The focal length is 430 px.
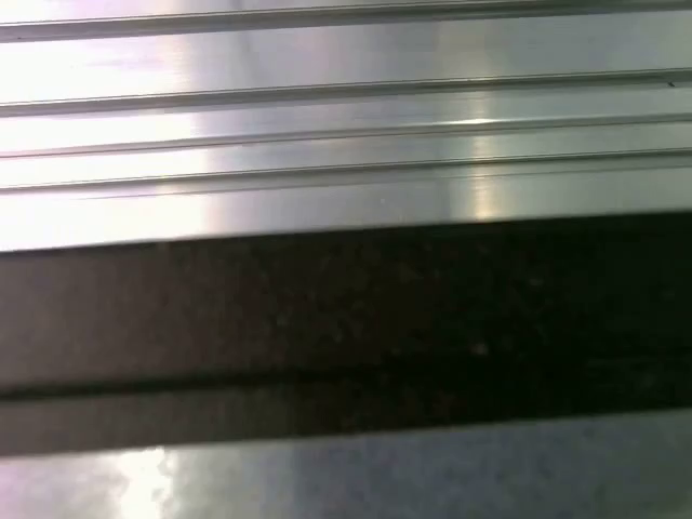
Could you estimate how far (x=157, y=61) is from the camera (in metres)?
0.20

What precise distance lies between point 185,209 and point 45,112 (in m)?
0.08

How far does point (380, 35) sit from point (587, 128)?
0.363 ft

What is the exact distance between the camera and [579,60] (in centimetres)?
20.7

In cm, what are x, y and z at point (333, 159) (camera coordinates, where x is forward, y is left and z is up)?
(20.4, 0.6, 5.0)

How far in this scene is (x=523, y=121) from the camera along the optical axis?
0.20 meters

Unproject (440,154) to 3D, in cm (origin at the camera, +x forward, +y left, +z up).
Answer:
(20.3, -4.5, 5.3)

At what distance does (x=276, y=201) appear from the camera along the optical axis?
8.02 inches

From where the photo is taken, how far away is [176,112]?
0.668ft

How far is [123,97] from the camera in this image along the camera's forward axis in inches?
8.02

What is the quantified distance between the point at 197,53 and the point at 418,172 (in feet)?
0.40

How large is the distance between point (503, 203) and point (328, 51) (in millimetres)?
112

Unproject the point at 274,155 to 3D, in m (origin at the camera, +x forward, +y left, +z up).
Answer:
(0.204, 0.034, 0.052)

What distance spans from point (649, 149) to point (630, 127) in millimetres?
14

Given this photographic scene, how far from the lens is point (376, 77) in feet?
0.67

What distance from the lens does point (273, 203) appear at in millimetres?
204

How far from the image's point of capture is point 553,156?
204mm

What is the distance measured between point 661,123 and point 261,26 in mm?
200
